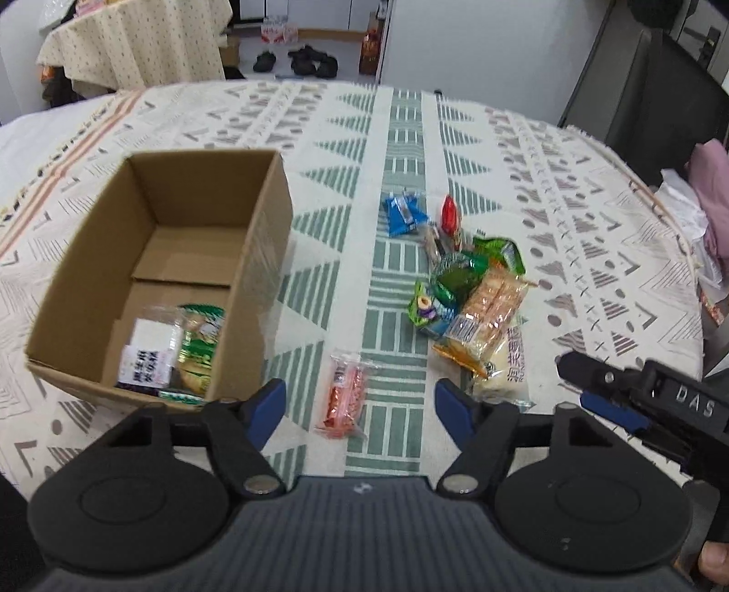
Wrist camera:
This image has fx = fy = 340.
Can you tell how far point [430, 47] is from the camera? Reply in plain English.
Point [430, 47] lies at roughly 45.4 in from the camera.
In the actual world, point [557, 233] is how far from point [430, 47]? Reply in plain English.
In the real scene, point [557, 233] and point [430, 47] are separated by 51.2 in, point to point.
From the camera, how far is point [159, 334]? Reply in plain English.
The camera sees point [159, 334] at a depth of 8.7 in.
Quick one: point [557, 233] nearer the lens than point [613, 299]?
No.
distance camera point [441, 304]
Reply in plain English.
From where the picture was taken, point [441, 304] is about 10.3 in away.
